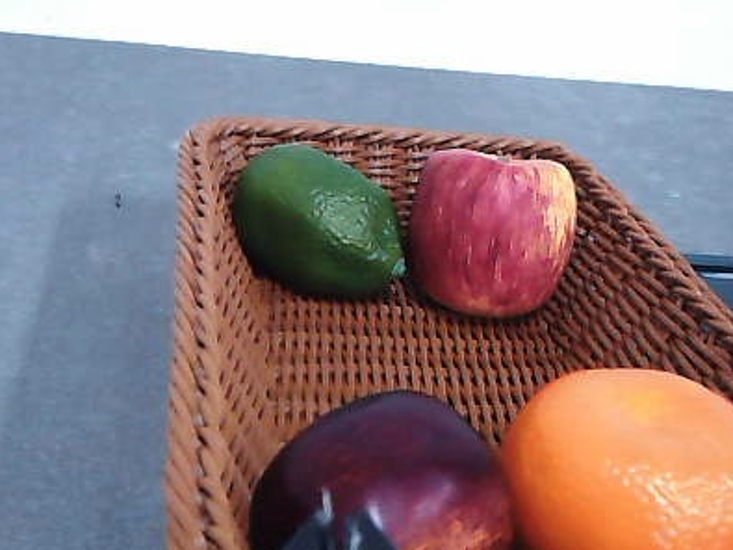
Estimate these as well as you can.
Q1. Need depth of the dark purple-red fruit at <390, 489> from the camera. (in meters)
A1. Close to 0.200 m.

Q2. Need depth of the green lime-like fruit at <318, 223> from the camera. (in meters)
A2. Close to 0.345 m.

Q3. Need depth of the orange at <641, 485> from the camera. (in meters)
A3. Close to 0.215 m.

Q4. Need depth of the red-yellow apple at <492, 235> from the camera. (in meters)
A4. Close to 0.336 m.

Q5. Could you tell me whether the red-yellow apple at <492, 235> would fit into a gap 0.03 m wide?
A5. No.

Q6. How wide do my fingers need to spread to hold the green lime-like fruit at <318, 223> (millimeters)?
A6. 82 mm

